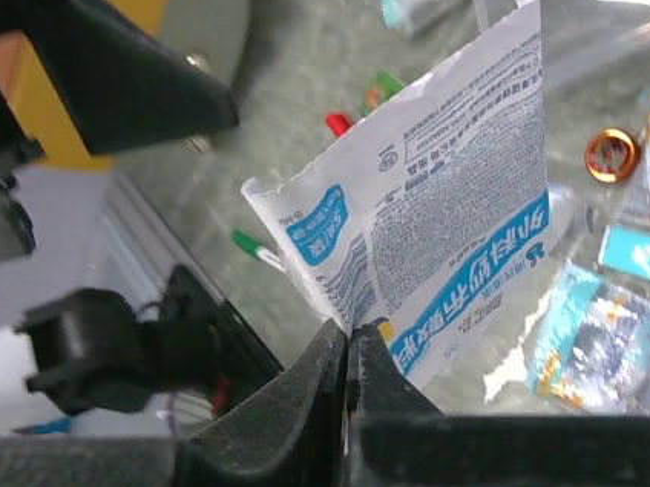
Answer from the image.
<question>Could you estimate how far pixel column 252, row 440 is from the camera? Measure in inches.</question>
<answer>Roughly 3.0 in.</answer>
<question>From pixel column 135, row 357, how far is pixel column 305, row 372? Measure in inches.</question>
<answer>Roughly 14.6 in.</answer>
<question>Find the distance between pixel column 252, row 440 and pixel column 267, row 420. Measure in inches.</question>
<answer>Roughly 0.3 in.</answer>
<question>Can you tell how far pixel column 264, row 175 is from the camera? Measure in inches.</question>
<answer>Roughly 20.1 in.</answer>
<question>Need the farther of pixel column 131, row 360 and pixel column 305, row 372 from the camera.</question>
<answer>Pixel column 131, row 360.</answer>
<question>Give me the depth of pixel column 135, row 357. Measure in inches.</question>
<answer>Roughly 17.5 in.</answer>
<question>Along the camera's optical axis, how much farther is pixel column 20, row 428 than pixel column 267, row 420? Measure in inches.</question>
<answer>Roughly 13.6 in.</answer>
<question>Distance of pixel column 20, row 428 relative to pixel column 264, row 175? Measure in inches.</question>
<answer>Roughly 10.1 in.</answer>
